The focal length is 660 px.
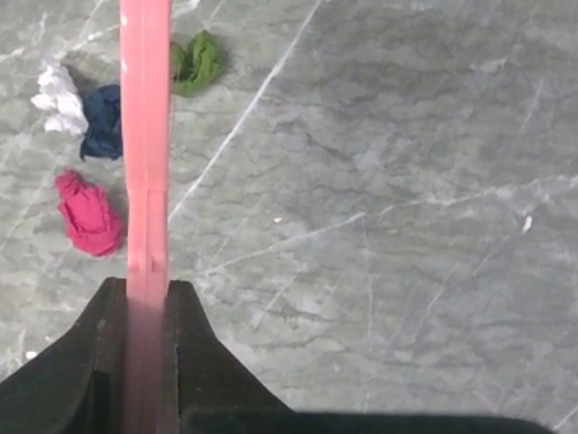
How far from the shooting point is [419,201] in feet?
1.22

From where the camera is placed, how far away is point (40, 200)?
0.38 meters

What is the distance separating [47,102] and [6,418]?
0.31m

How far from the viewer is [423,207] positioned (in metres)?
0.37

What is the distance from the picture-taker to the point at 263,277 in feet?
1.24

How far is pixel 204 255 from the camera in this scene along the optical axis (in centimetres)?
37.7

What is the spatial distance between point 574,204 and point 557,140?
3.4 centimetres

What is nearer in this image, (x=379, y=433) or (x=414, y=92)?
(x=379, y=433)

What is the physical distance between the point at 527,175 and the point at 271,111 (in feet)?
0.45

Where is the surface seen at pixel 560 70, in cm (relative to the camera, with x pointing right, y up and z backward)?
(13.5, 7.4, -36.1)

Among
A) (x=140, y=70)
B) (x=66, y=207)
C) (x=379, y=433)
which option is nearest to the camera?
(x=379, y=433)

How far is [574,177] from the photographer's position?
1.204 ft

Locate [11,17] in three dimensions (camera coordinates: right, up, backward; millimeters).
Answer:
(-162, 117, -364)

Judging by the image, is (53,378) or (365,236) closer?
(53,378)

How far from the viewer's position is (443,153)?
1.204 ft

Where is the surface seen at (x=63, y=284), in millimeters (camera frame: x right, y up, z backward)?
(-136, -40, -381)

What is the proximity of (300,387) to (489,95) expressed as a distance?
0.19m

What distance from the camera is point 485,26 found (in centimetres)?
36.0

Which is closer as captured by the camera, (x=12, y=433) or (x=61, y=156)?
(x=12, y=433)

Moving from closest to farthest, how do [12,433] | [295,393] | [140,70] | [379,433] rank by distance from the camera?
[379,433]
[12,433]
[140,70]
[295,393]

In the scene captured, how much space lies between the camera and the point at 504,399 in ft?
1.25

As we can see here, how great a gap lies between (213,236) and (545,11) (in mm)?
207

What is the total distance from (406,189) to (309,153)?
0.06 m
